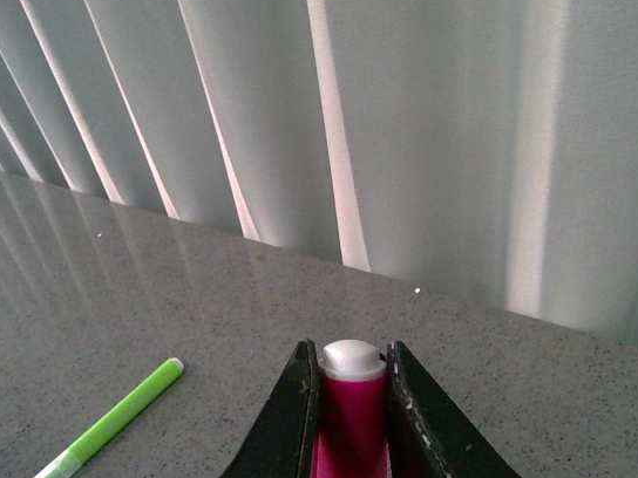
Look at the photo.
How much greater is the camera distance to the surface at (x=67, y=289) than to the surface at (x=636, y=371)? -> About 21.4 cm further away.
How far is the surface at (x=619, y=354) from me, looking through this camera? -> The camera is 32.4 cm from the surface at (x=619, y=354).
Depth-wise, how much farther is the surface at (x=373, y=83) than the surface at (x=338, y=449)? -> The surface at (x=373, y=83) is 26.9 cm farther back.
How far does the surface at (x=321, y=60) lie from the point of view of this shot? -> 34.4 cm or so.
What distance is the surface at (x=450, y=410) from the camera at? -> Close to 7.5 cm.
